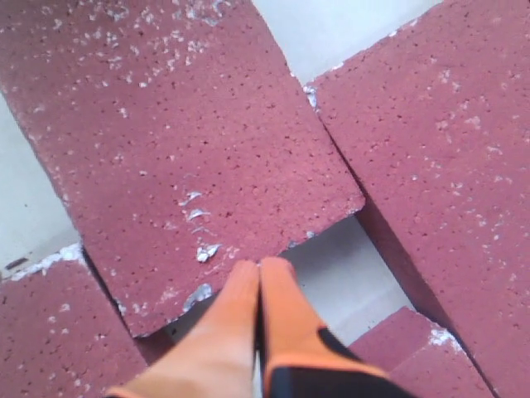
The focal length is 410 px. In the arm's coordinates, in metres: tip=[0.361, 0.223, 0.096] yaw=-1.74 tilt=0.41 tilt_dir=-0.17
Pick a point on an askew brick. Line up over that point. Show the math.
Askew brick: at (179, 141)
Spot straight below the gripper: (260, 259)
Offset right in the image ≈ -0.038 m
Offset up in the image ≈ 0.052 m
Image right, in the arm's axes = (cos(yaw), sin(yaw)) = (cos(-1.74), sin(-1.74)) = (-0.168, -0.986)
Image up, in the arm's axes = (-sin(yaw), cos(yaw)) = (0.986, -0.168)
Move = offset right × image right + offset up × image up = -0.038 × (-0.168, -0.986) + 0.052 × (0.986, -0.168) = (0.058, 0.029) m
New position = tip + move = (0.361, 0.223) + (0.058, 0.029) = (0.419, 0.252) m
Length of the move = √(0.058² + 0.029²) = 0.065 m
Lined up already (within 0.02 m)? 0.065 ≥ 0.02, so no
